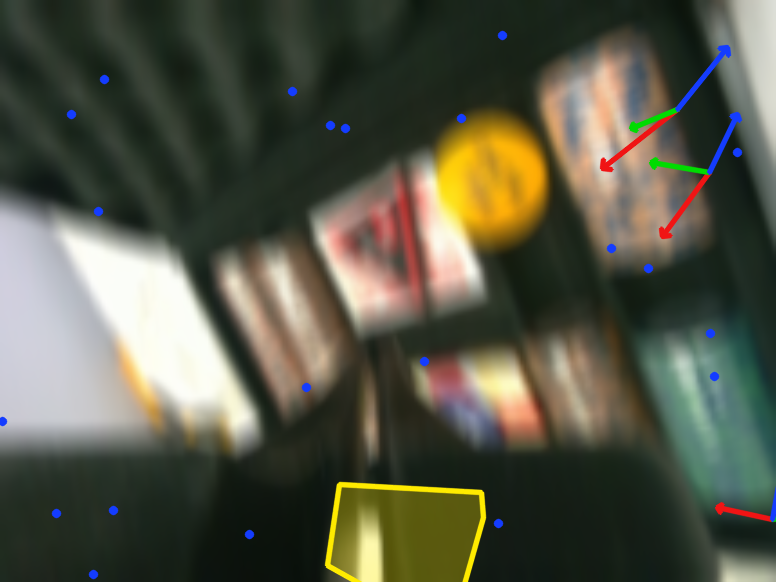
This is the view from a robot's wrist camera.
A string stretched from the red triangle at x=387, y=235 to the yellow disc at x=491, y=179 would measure 6.0 cm.
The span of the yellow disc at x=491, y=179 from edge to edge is 4.7 cm.
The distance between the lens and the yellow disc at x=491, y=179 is 20.7 cm.
